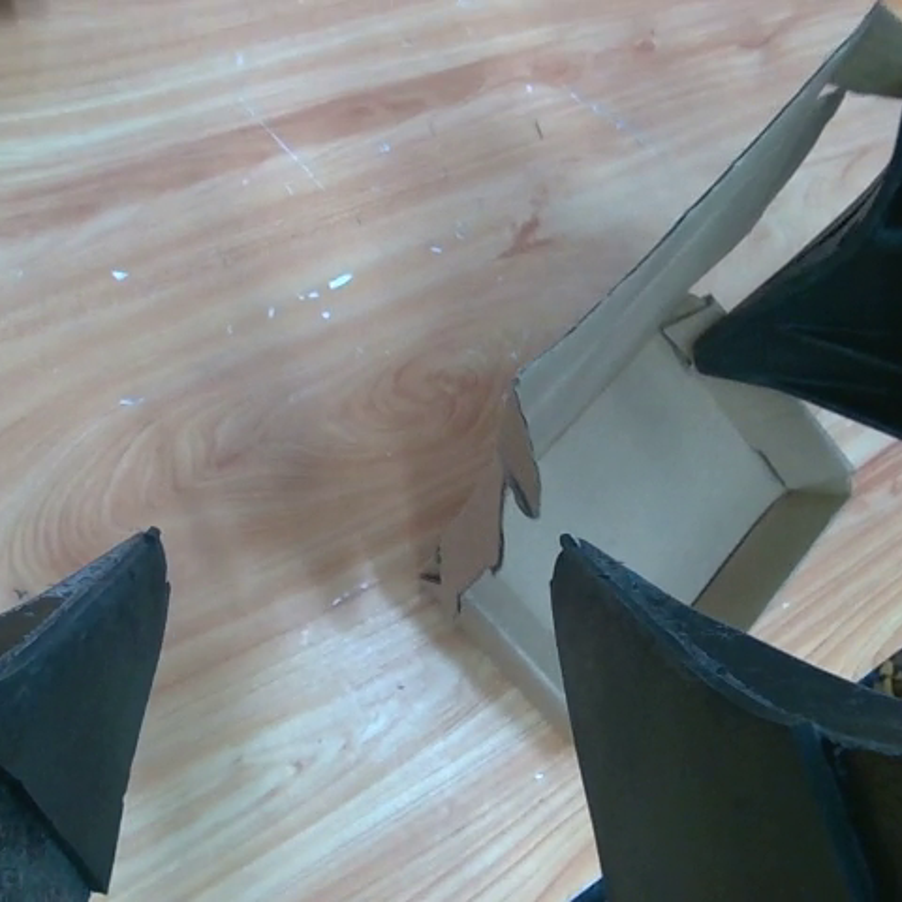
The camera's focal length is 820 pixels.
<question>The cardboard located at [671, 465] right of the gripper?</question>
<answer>yep</answer>
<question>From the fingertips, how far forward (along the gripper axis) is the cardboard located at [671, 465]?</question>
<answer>Roughly 0.103m.</answer>
